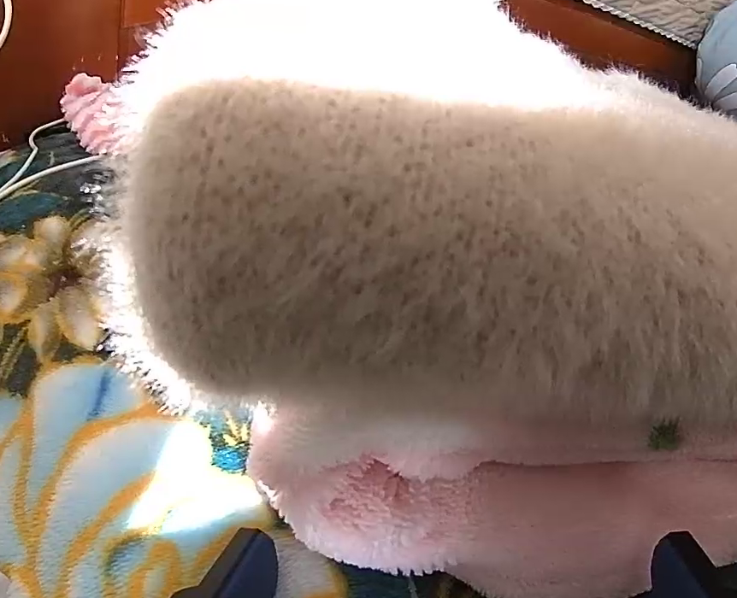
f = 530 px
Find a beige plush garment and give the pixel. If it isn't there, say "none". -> (549, 269)
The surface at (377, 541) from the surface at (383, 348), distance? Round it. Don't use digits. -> Five centimetres.
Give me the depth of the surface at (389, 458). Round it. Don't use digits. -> Nine centimetres.
